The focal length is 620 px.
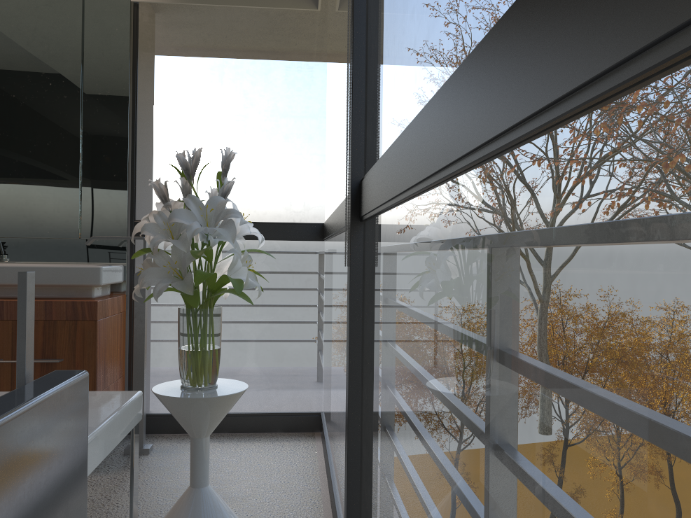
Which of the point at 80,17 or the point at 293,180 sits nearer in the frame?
the point at 80,17

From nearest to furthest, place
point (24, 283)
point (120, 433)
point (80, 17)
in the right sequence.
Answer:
1. point (24, 283)
2. point (120, 433)
3. point (80, 17)

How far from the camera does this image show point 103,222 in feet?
10.2

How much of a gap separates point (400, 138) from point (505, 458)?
2.16m

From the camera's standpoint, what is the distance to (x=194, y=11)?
8267 millimetres

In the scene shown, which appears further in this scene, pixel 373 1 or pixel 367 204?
pixel 373 1

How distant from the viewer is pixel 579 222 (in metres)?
1.64

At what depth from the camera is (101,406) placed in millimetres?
1658

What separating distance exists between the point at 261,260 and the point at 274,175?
800mm

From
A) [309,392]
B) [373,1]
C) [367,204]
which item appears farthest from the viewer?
[309,392]

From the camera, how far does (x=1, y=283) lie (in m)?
2.68

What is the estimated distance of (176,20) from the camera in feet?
26.7

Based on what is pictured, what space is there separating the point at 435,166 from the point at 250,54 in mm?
8805

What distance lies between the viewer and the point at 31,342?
1000mm

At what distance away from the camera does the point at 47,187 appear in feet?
10.1

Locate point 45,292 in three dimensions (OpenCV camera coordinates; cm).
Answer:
(-132, 15, 274)

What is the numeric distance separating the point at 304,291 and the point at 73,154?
2.81 m

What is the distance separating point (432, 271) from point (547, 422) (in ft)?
57.7

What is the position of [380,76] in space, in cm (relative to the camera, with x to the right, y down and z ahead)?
(16, -81, 276)

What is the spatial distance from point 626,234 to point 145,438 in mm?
2558

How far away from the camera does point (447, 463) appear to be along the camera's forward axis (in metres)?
2.48

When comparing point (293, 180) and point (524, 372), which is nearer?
point (524, 372)

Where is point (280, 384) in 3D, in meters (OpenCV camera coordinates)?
(-0.90, 1.74, 8.64)
